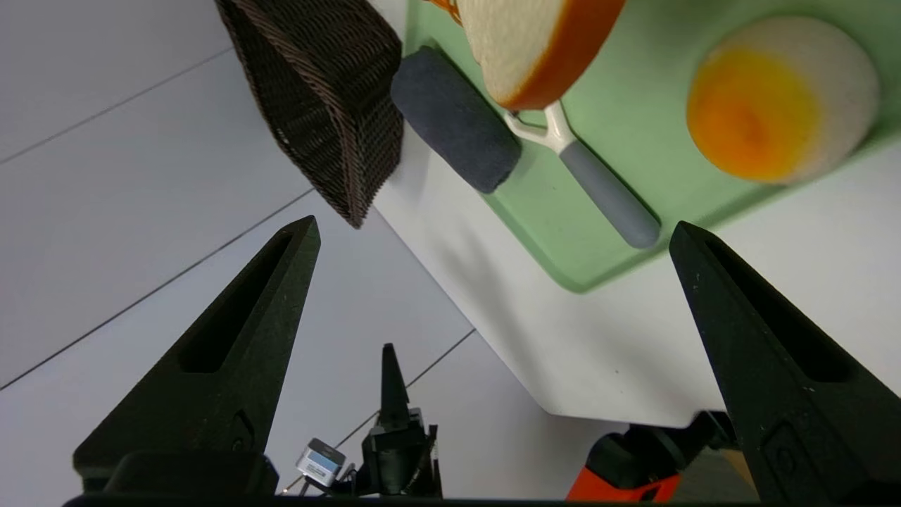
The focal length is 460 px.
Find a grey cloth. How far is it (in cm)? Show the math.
Pixel: (448, 113)
Edges: (401, 62), (507, 176)
Size in pixels = sqrt((507 - 401)^2 + (176 - 62)^2) = 156 px
Actual size ≈ 12.7 cm
Distance = focal length * actual size / size in pixels = 460 * 12.7 / 156 = 37.4 cm
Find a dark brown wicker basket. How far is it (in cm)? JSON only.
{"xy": [317, 46], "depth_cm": 37.9}
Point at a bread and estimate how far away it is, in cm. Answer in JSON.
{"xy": [536, 37], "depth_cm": 15.1}
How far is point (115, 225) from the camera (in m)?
0.58
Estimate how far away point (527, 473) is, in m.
0.80
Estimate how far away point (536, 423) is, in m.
0.83
